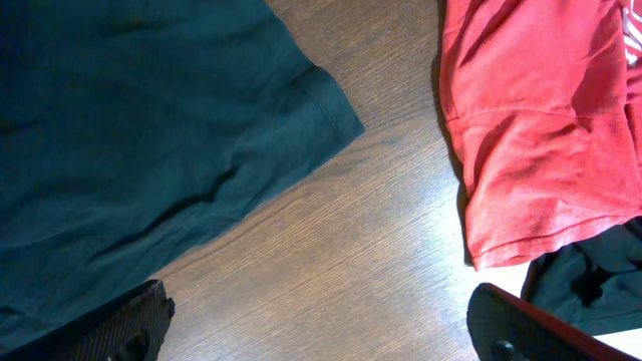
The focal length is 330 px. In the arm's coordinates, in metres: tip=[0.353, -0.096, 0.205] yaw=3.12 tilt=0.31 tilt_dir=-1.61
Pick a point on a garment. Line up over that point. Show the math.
Garment: pixel (175, 114)
Spot straight below the gripper: (318, 189)
Offset right in the image ≈ -0.132 m
Offset up in the image ≈ 0.069 m
Image right, in the arm's axes = (cos(yaw), sin(yaw)) = (cos(3.12), sin(3.12)) = (-1.000, 0.022)
Image up, in the arm's axes = (-sin(yaw), cos(yaw)) = (-0.022, -1.000)
Move = offset right · image right + offset up · image up = -0.132 · (-1.000, 0.022) + 0.069 · (-0.022, -1.000) = (0.130, -0.072) m
Goal = tip + move = (0.353, -0.096) + (0.130, -0.072) = (0.483, -0.168) m
Distance to move = √(0.130² + (-0.072)²) = 0.149 m
Lined up before the move (within 0.02 m)? 0.149 ≥ 0.02, so no
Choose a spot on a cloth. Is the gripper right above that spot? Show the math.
Cloth: pixel (540, 80)
Spot straight below the gripper: (318, 189)
Offset right in the image ≈ 0.194 m
Offset up in the image ≈ 0.099 m
Image right, in the arm's axes = (cos(yaw), sin(yaw)) = (cos(3.12), sin(3.12)) = (-1.000, 0.022)
Image up, in the arm's axes = (-sin(yaw), cos(yaw)) = (-0.022, -1.000)
Move = offset right · image right + offset up · image up = 0.194 · (-1.000, 0.022) + 0.099 · (-0.022, -1.000) = (-0.196, -0.095) m
Goal = tip + move = (0.353, -0.096) + (-0.196, -0.095) = (0.157, -0.191) m
Distance to move = √((-0.196)² + (-0.095)²) = 0.218 m
Lined up (within 0.02 m)? 0.218 ≥ 0.02, so no
